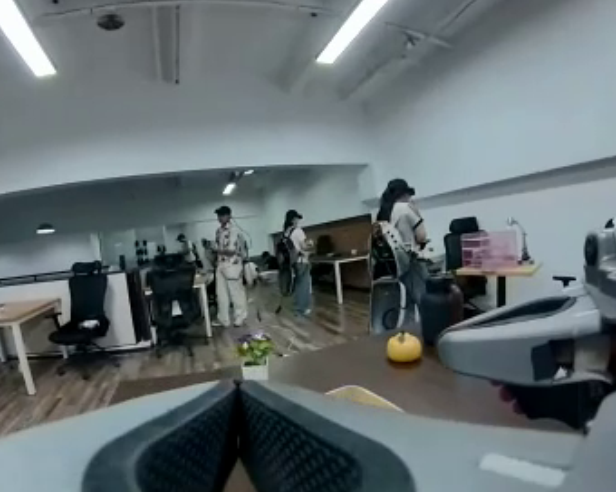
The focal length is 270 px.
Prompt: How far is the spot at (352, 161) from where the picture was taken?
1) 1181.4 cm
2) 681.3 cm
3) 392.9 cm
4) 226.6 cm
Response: 3)

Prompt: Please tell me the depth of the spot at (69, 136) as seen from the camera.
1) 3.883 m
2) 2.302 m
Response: 2)

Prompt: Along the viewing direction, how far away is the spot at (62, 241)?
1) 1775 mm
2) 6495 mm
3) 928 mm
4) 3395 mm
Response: 4)

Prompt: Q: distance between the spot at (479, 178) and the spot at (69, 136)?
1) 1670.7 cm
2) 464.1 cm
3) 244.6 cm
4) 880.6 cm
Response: 2)

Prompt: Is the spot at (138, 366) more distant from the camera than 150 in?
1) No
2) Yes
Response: 1)

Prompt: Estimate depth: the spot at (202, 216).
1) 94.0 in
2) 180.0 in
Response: 2)

